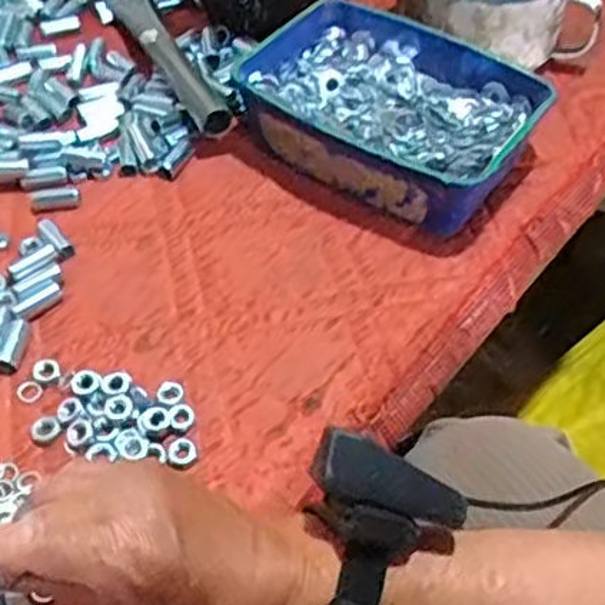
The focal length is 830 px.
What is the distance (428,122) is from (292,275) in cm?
16.4

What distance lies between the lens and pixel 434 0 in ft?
2.125

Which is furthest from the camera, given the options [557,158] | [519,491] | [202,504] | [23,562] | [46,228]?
[557,158]

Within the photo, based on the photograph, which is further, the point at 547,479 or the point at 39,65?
the point at 39,65

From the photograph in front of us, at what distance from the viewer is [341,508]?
0.377m

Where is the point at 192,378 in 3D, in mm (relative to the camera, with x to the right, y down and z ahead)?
(-68, 47, 509)

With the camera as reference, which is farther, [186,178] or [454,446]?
[186,178]

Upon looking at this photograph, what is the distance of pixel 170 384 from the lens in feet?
1.631

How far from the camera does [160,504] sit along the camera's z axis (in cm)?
34.2

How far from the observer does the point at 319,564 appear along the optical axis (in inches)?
14.86

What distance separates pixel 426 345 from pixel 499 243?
0.103 m

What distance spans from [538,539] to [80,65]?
508 millimetres

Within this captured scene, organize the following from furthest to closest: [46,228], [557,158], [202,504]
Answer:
[557,158]
[46,228]
[202,504]

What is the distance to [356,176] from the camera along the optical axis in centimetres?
58.1

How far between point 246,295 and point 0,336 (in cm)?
15.8

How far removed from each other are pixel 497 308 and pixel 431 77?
198 mm

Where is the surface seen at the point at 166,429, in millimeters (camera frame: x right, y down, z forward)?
(-79, 74, 479)

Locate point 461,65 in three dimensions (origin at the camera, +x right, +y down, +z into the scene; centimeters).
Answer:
(11.9, -17.8, 63.1)

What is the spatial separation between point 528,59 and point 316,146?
222 mm

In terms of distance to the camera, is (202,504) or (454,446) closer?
(202,504)

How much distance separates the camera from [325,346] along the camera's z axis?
52.6 cm

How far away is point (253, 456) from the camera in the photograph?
0.475m

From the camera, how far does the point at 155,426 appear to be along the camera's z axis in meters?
0.477
